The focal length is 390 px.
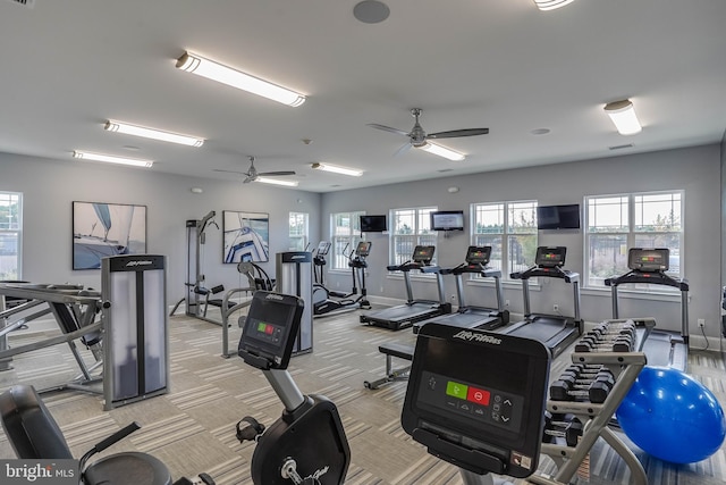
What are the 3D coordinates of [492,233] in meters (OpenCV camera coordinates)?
(2.52, -0.18, 7.56)

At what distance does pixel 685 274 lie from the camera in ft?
18.2

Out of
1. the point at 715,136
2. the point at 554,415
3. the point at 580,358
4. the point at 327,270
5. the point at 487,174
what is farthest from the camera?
the point at 327,270

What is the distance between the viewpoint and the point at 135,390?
3.57 m

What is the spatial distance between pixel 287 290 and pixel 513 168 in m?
4.76

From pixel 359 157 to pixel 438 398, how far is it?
17.9 ft

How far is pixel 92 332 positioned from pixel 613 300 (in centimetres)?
624

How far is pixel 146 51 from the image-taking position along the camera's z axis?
2.77m

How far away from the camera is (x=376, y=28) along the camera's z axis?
2480 mm

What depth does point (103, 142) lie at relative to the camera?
5.27 m

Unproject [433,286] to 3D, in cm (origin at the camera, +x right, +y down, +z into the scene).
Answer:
(152, 95, 835)

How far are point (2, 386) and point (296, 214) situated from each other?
6.69 metres

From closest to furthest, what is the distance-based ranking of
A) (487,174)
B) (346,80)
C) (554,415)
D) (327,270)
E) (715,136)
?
(554,415) < (346,80) < (715,136) < (487,174) < (327,270)

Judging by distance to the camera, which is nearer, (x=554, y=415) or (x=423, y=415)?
(x=423, y=415)

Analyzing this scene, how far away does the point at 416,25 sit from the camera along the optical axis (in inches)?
96.6

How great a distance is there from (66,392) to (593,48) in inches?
213

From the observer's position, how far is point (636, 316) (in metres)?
5.89

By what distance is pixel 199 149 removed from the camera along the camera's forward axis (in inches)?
224

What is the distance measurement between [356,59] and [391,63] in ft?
0.90

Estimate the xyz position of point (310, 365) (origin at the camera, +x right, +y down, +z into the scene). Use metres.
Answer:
(-0.63, 1.46, 4.64)

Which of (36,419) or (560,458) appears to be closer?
(36,419)

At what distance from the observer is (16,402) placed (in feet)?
3.92

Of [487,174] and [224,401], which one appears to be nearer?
[224,401]
